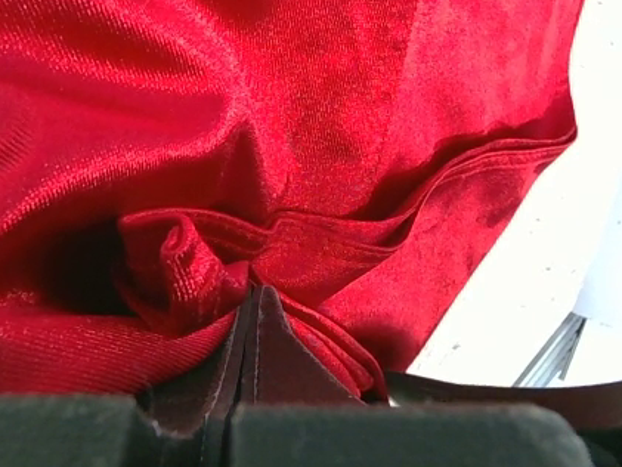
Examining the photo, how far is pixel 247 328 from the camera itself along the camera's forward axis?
0.358 ft

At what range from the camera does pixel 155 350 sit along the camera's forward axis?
9.1 centimetres

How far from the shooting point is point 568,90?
0.286 m

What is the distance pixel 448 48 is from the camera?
18.6 centimetres

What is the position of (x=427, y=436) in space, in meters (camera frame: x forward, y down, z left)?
(0.033, 0.011, -0.006)

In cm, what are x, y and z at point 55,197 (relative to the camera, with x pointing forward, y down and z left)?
(8.7, -0.6, 3.9)

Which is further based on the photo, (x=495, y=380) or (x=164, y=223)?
(x=495, y=380)

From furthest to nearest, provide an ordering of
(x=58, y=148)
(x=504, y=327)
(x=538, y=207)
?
(x=504, y=327) → (x=538, y=207) → (x=58, y=148)

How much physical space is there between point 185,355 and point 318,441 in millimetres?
64

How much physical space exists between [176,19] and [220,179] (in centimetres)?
3.3

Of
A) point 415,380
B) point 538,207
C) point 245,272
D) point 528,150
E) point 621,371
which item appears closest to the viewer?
point 245,272

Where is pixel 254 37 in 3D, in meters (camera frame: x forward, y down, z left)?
(0.121, -0.041, 0.012)

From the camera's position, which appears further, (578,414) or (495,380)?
(495,380)

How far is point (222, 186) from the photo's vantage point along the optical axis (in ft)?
0.400

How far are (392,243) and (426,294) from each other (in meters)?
0.060

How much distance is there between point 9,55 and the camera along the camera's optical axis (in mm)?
82

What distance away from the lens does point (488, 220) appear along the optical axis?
25.9 centimetres

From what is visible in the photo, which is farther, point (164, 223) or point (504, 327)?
point (504, 327)

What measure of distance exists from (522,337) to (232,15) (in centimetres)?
41.9

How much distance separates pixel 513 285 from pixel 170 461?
1.194 ft

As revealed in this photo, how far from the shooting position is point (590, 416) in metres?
0.165

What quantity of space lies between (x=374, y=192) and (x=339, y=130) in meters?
0.033

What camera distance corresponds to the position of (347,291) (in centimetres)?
19.2
